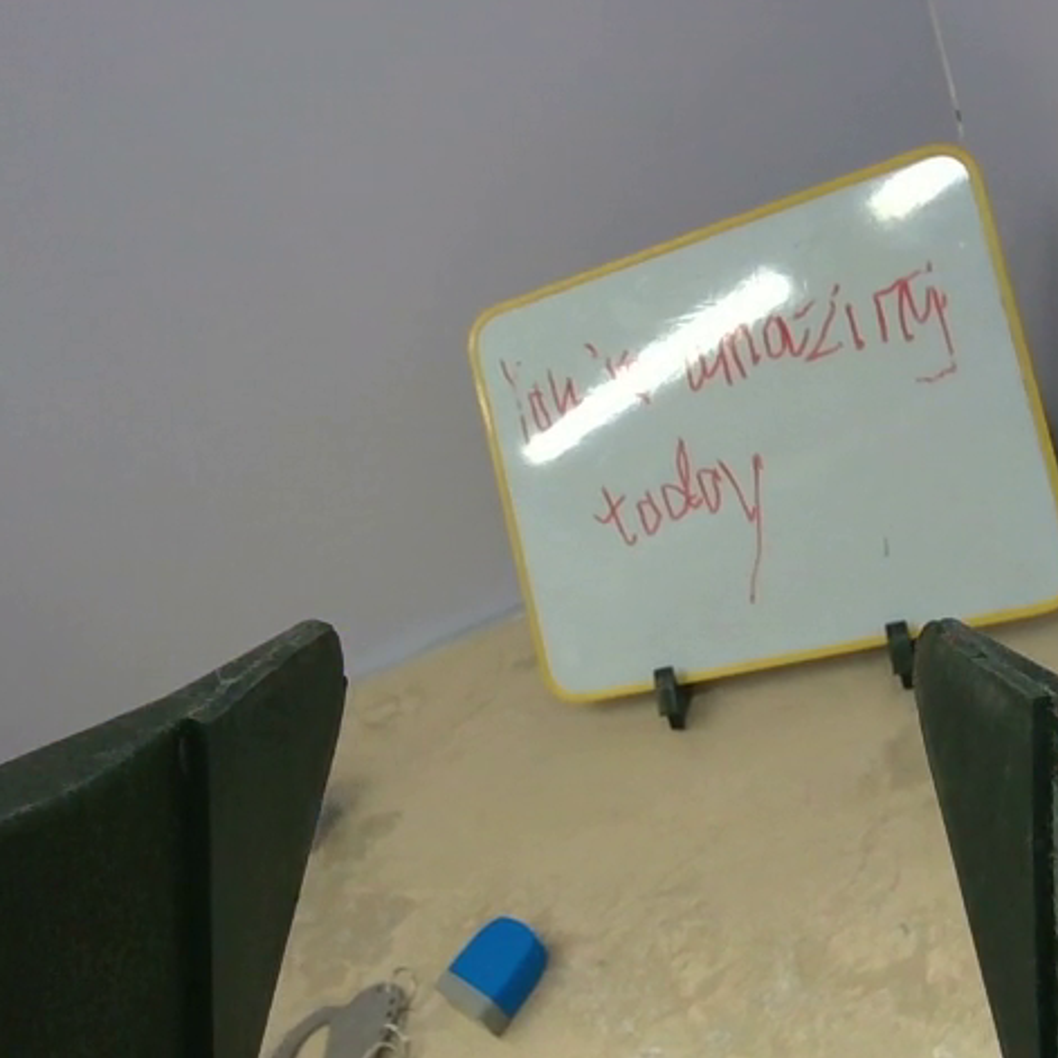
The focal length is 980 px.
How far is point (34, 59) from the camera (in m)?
0.628
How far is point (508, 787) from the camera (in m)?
0.651
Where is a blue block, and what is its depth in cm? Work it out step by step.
Position in the image: (490, 978)
Endpoints: (465, 947), (528, 993)
Size in the image = √((528 - 465)² + (993 - 947)²) = 78 px
True size ≈ 4.2 cm
Depth = focal length × true size / size in the image = 980 × 4.2 / 78 = 52.8 cm
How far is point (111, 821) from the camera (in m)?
0.084
